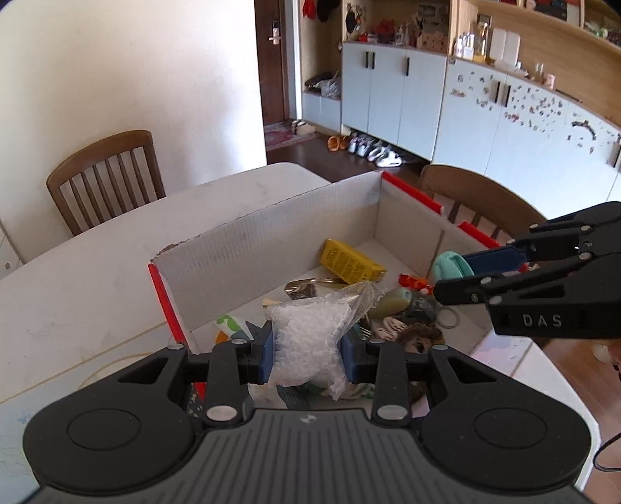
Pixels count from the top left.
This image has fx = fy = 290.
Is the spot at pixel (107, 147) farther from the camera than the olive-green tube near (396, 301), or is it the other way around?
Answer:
The spot at pixel (107, 147)
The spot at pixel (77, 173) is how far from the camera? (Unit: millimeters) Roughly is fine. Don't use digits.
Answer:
Seven hundred seventy-nine millimetres
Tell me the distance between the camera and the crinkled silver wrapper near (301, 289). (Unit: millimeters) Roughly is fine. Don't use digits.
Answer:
Two hundred ninety-two millimetres
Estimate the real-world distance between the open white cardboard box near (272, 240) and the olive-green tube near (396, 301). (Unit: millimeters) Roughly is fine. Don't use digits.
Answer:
One hundred forty-one millimetres
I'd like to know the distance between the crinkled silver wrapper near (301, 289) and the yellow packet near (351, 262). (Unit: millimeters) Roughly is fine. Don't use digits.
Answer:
Sixty-seven millimetres
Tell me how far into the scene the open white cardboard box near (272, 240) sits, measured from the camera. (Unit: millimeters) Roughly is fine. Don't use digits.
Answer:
Three hundred one millimetres
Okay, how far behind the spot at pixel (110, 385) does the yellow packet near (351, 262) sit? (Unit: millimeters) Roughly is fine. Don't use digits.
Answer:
Two hundred fifty-seven millimetres
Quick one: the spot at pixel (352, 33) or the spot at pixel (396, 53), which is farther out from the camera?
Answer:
The spot at pixel (352, 33)
